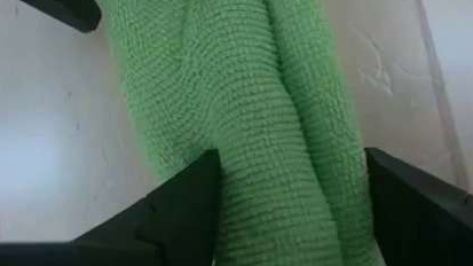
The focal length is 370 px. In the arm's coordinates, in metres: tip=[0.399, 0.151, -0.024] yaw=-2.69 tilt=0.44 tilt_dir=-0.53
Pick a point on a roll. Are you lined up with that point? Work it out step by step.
Roll: pixel (245, 109)
Going straight down, the gripper lands at: (293, 162)
Error right in the image ~ -0.010 m
Error up in the image ~ 0.016 m
Image right, in the arm's axes = (cos(yaw), sin(yaw)) = (cos(-2.69), sin(-2.69)) = (-0.900, -0.436)
Image up, in the arm's axes = (-sin(yaw), cos(yaw)) = (0.436, -0.900)
Move = error right * image right + error up * image up = -0.010 * (-0.900, -0.436) + 0.016 * (0.436, -0.900) = (0.016, -0.010) m
New position = tip + move = (0.399, 0.151) + (0.016, -0.010) = (0.415, 0.141) m
Length of the move = sqrt(0.016**2 + (-0.010)**2) = 0.019 m
Lined up (within 0.02 m)? 0.019 < 0.02, so yes
